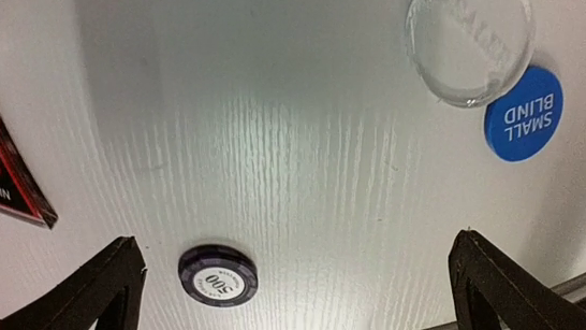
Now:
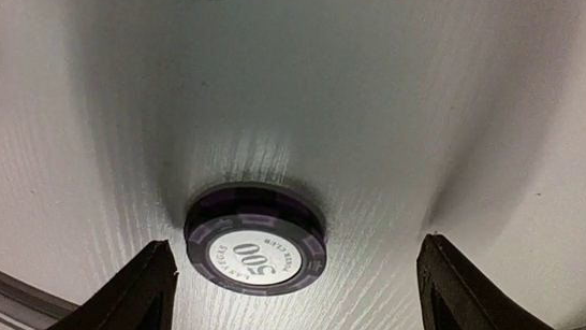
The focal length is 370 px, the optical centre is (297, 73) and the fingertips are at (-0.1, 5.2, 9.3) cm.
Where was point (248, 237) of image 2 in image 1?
[210, 271]
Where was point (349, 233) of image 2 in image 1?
[263, 260]
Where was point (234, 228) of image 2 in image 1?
[202, 268]
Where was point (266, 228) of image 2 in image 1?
[217, 265]
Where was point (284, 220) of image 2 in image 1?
[225, 259]
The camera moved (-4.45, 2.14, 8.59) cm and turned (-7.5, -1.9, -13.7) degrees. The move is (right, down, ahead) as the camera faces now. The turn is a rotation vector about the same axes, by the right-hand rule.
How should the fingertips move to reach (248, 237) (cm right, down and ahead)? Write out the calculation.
Same point in image 1: (210, 271)
Lens distortion: too large to triangulate
Depth: about 9.1 cm
Right of the camera: about -1.3 cm
Down from the camera: about 4.3 cm
From the fingertips = (right, down, depth) - fingertips = (-1.3, 4.3, 9.1) - (-0.1, 5.2, 9.3) = (-1.2, -0.9, -0.2) cm
Between the fingers? yes
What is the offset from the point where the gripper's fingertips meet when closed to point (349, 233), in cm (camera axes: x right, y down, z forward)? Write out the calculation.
Same point in image 1: (263, 260)
Lens distortion: too large to triangulate
Depth: about 9.7 cm
Right of the camera: about 1.5 cm
Down from the camera: about 4.5 cm
From the fingertips = (right, down, depth) - fingertips = (1.5, 4.5, 9.7) - (-0.1, 5.2, 9.3) = (1.6, -0.7, 0.4) cm
Between the fingers? maybe
